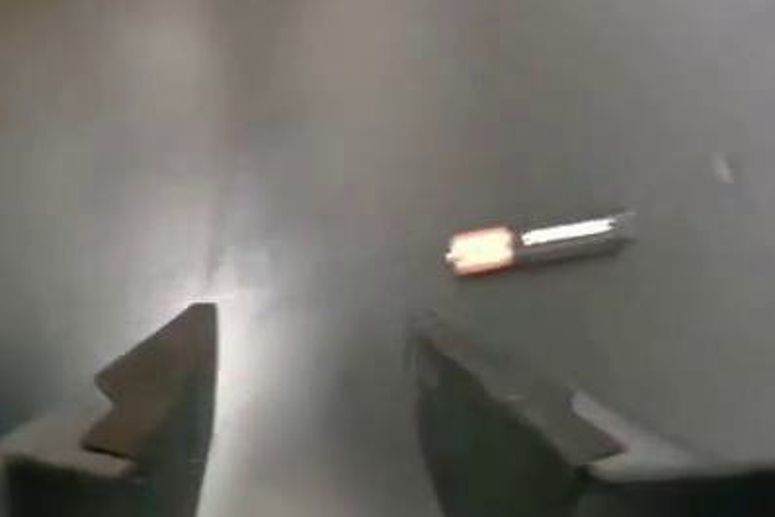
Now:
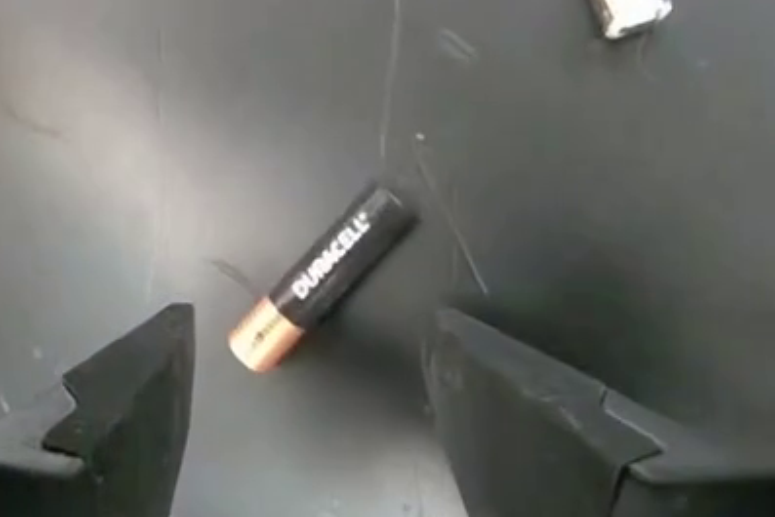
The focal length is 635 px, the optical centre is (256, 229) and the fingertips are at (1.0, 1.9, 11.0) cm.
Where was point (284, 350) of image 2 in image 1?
[484, 268]
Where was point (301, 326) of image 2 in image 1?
[511, 261]
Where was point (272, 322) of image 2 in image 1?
[496, 246]
